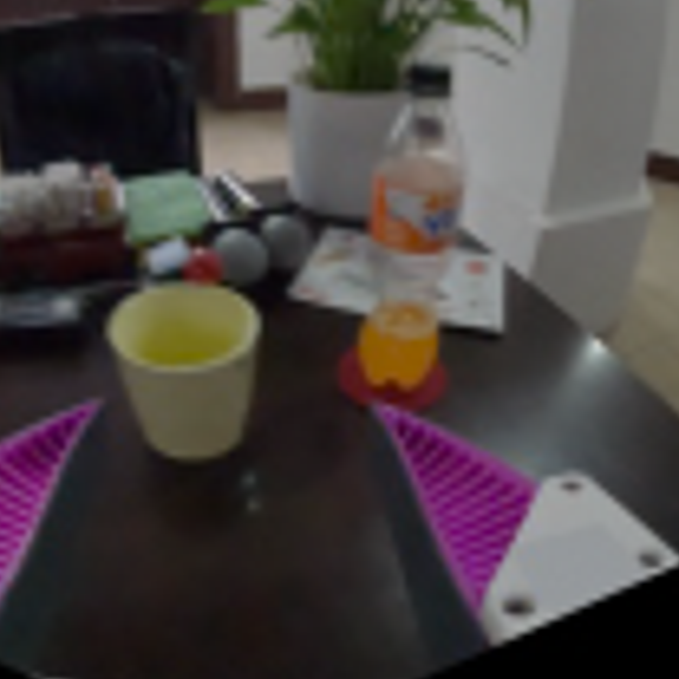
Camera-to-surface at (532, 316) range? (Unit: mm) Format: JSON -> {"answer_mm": 545}
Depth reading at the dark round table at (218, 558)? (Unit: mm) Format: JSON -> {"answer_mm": 325}
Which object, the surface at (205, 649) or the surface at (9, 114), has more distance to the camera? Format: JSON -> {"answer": "surface at (9, 114)"}
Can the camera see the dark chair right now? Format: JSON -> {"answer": true}
